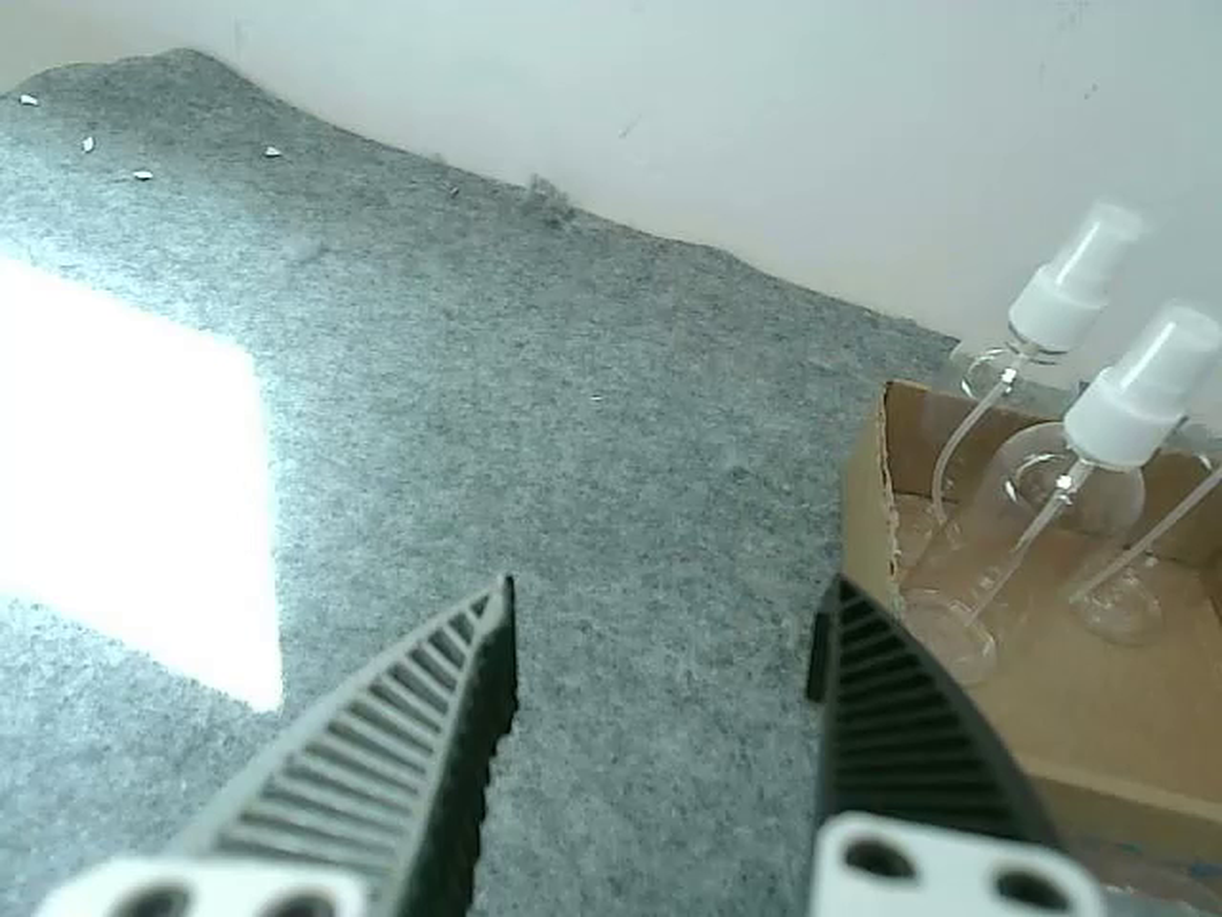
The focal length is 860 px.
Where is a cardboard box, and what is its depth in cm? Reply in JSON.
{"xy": [1114, 726], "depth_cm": 30.4}
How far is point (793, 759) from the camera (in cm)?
27.5
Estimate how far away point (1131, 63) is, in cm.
36.9
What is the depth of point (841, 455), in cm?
38.4
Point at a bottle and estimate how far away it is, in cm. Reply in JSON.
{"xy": [1058, 495], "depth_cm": 24.8}
